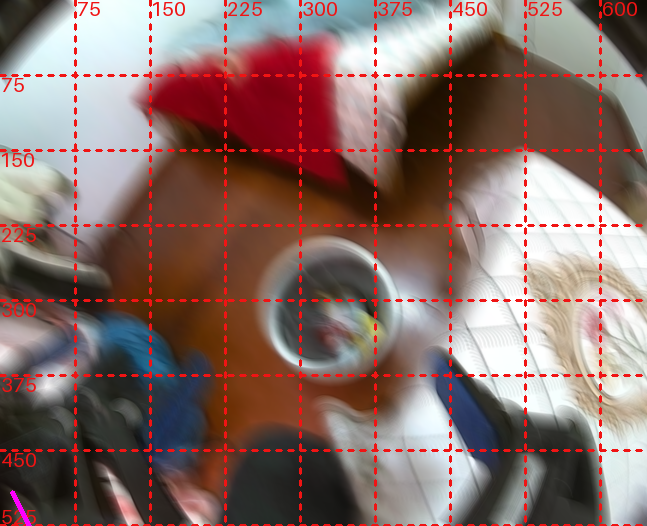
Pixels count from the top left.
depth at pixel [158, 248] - 1106 mm.
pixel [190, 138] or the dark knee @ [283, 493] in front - The dark knee @ [283, 493].
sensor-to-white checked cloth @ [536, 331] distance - 218 mm.
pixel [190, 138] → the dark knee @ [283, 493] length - 1880 mm.
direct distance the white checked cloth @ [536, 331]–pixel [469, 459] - 159 mm.
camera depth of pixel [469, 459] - 185 mm.
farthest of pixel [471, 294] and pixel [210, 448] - Pixel [210, 448].
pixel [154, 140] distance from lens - 1338 mm.
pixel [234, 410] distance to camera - 702 mm.
